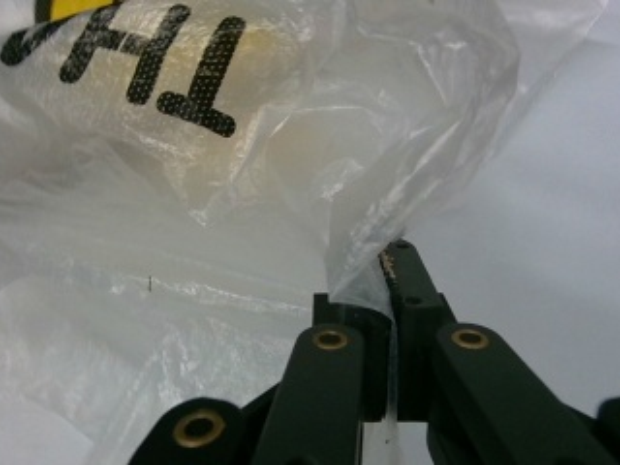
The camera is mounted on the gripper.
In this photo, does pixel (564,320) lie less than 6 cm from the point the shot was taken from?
No.

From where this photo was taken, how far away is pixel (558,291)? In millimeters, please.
~160 mm.

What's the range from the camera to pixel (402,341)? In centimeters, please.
~7.5 cm.

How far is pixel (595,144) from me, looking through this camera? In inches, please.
~7.5 in.

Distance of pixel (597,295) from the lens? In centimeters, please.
~15.7 cm.

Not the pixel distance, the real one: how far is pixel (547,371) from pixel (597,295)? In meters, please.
~0.038 m.

